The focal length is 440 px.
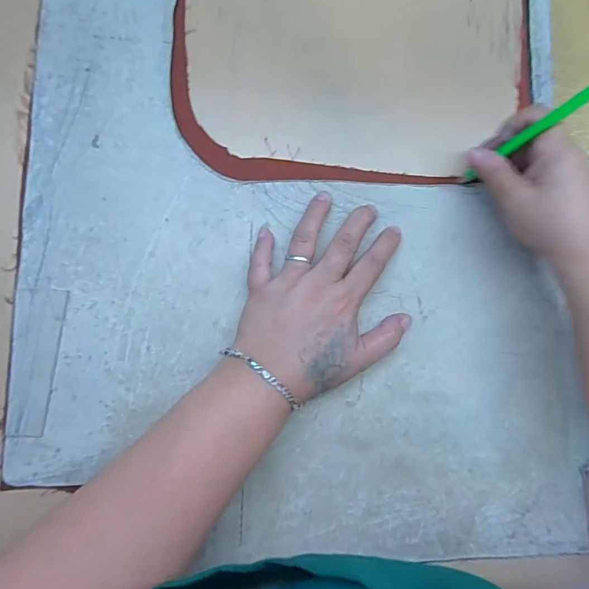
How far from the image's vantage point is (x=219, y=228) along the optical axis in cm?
32.4

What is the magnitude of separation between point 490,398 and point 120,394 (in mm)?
264

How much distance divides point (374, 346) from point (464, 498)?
0.130 metres

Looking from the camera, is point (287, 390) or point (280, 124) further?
point (280, 124)

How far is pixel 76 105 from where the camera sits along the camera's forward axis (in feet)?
1.064

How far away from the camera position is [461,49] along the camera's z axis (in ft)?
1.088

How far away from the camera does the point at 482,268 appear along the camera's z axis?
320 millimetres

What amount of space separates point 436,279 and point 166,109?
23.5 centimetres

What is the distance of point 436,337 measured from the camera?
321 mm

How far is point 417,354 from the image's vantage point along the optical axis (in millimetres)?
320

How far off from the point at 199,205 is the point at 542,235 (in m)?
0.235

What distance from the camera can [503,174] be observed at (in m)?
0.277

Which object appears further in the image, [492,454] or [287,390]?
[492,454]

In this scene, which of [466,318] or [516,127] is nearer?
[516,127]

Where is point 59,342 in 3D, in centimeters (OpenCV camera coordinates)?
(-15.5, 3.1, 31.7)

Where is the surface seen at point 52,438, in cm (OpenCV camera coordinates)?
(-15.6, 9.4, 31.6)

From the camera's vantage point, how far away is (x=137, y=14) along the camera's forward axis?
0.330m

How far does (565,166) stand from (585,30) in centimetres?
18.3

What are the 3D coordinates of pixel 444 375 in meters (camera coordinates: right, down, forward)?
(0.113, 0.060, 0.320)

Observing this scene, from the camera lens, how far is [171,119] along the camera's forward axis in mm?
324

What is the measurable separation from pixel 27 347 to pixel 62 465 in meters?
0.081
